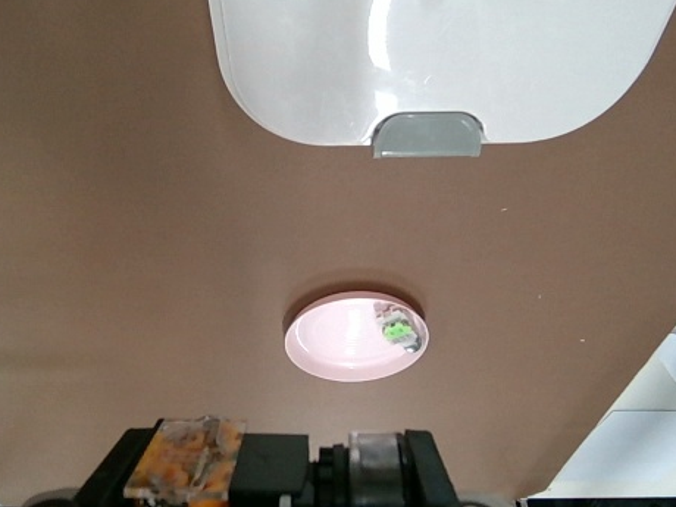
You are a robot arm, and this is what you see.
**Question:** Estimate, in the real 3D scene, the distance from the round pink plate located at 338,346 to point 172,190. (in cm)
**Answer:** ~31.3 cm

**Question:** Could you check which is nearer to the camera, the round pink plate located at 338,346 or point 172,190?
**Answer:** Point 172,190

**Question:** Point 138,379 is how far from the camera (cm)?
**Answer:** ~80.8 cm

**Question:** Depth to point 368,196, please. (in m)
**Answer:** ~0.576 m

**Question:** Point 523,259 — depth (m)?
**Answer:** ~0.658 m

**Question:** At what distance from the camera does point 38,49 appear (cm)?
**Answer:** ~44.3 cm

